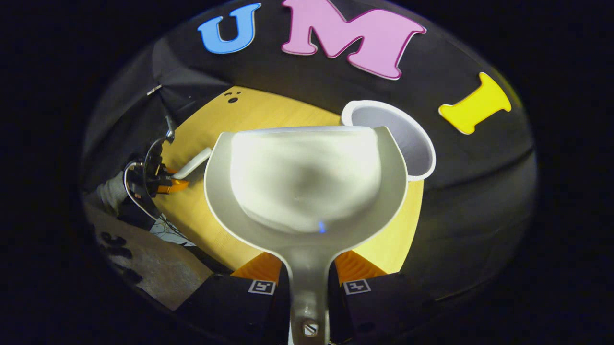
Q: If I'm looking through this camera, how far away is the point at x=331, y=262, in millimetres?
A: 98mm
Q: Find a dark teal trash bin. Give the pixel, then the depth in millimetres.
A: Not in the image
